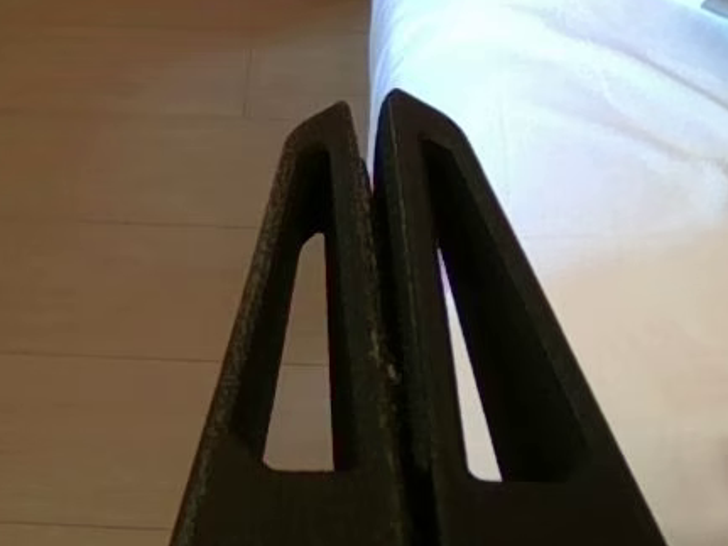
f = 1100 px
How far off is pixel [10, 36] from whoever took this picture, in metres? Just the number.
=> 1.57
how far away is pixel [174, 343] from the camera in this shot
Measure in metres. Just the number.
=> 1.22
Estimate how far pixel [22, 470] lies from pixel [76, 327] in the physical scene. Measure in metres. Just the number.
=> 0.19
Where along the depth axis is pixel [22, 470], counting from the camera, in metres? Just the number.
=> 1.10
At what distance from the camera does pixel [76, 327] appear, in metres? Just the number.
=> 1.23
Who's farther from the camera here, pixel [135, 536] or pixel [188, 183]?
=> pixel [188, 183]
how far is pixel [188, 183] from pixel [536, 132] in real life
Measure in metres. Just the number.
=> 0.88
